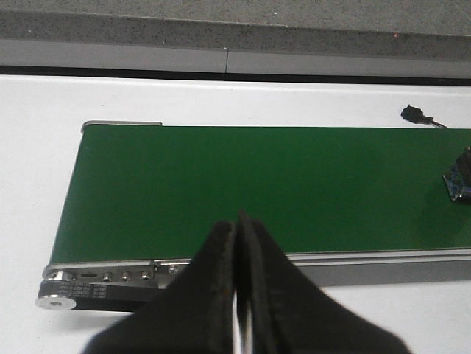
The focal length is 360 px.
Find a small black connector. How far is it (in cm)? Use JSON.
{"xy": [416, 114], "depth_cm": 53.5}
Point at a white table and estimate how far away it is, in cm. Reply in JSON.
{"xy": [29, 184], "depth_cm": 39.3}
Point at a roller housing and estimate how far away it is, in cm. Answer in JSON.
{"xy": [95, 288], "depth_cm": 27.4}
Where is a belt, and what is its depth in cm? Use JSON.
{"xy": [257, 184], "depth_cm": 34.6}
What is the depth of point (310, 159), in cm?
37.3
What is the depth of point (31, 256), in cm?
34.4
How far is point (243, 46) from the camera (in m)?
0.510
